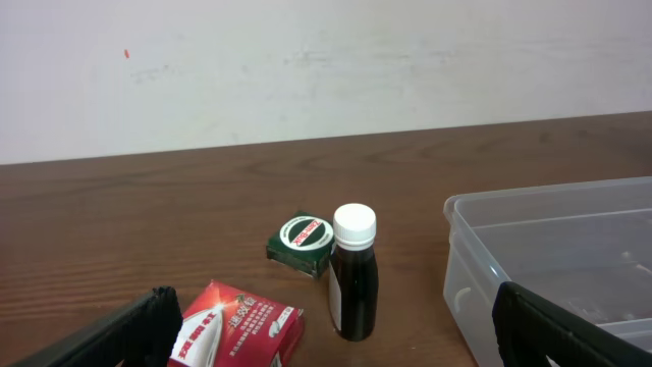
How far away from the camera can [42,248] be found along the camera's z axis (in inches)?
14.97

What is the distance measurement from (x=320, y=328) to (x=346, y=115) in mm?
403

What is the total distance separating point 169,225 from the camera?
0.41 m

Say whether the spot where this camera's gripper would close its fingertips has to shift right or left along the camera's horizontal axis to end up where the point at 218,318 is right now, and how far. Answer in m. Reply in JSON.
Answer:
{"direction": "left", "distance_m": 0.082}

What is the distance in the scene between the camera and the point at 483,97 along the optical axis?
618 mm

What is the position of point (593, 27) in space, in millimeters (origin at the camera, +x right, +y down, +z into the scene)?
(474, -282, 586)

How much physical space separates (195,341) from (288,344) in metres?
0.07

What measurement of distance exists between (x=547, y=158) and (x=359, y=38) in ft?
1.19

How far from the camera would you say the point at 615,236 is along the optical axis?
296 mm

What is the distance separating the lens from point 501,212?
0.26 metres

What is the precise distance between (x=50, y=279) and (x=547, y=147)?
723 mm

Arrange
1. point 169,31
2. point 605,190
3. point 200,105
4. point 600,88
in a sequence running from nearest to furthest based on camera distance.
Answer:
1. point 605,190
2. point 169,31
3. point 200,105
4. point 600,88

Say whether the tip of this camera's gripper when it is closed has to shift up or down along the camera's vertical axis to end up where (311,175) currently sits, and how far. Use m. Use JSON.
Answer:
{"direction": "up", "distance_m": 0.047}

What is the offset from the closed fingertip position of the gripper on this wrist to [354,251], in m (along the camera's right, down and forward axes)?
(0.018, 0.012, 0.133)

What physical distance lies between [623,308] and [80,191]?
66.6 centimetres

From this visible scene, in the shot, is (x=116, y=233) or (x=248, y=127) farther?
(x=248, y=127)

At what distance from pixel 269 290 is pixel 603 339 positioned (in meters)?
0.29

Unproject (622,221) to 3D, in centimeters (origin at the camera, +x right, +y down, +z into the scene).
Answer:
(25.9, 3.3, 28.7)

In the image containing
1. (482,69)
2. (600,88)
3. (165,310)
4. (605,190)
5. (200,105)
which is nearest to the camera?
(165,310)

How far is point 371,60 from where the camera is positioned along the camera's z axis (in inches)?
21.81

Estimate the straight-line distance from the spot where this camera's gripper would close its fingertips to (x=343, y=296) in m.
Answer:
0.16

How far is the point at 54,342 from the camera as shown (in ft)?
0.91

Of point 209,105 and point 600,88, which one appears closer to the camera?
point 209,105

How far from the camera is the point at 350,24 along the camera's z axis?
520mm

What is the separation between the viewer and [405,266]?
34.0 cm

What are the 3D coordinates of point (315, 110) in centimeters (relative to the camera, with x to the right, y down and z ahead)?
(-2.3, -13.0, 58.5)

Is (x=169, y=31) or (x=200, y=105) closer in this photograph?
(x=169, y=31)
